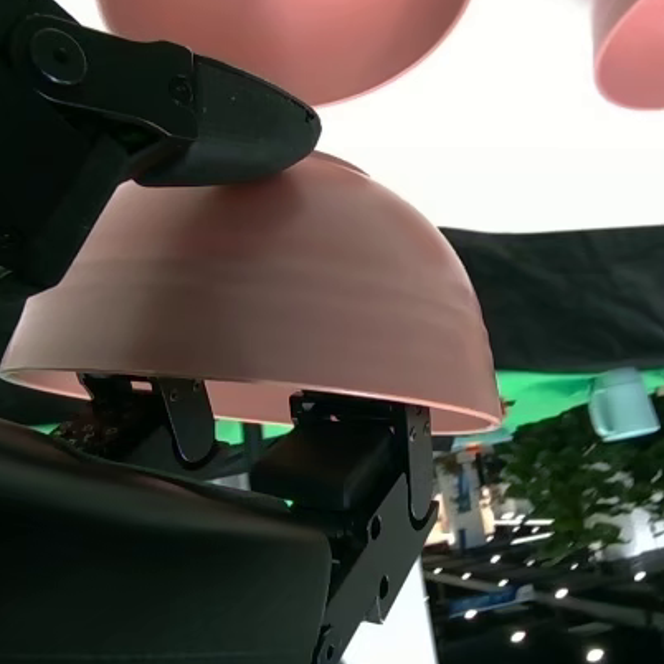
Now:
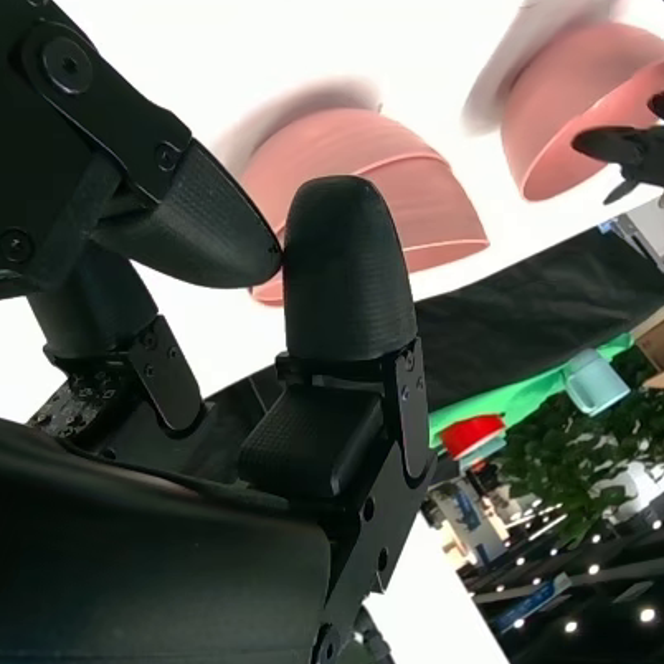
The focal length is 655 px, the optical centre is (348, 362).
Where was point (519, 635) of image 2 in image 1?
[466, 624]
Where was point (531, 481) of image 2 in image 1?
[531, 488]
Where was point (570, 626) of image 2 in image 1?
[517, 636]
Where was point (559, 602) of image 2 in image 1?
[515, 609]
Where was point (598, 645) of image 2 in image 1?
[536, 663]
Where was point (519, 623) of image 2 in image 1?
[470, 614]
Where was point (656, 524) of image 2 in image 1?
[639, 575]
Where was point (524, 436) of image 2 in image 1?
[540, 443]
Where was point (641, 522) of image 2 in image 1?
[625, 568]
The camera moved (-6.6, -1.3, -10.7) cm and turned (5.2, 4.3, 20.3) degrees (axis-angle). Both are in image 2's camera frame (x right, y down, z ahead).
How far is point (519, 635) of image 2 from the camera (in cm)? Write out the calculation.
Same point in image 1: (466, 624)
Lens distortion: small
With the camera's turn undone = (466, 624) rotated by (-5.2, -4.3, -20.3) degrees = (516, 639)
Disparity in y = 639 - 635 = 4 px, too small to triangulate
Depth by eye ≈ 535.0 cm
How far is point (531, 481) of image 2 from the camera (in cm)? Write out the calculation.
Same point in image 1: (531, 488)
Lens distortion: small
With the camera's turn undone = (531, 488) rotated by (-5.2, -4.3, -20.3) degrees = (525, 483)
Disparity in x = 525 - 531 = -6 px, too small to triangulate
Depth by eye ≈ 370.3 cm
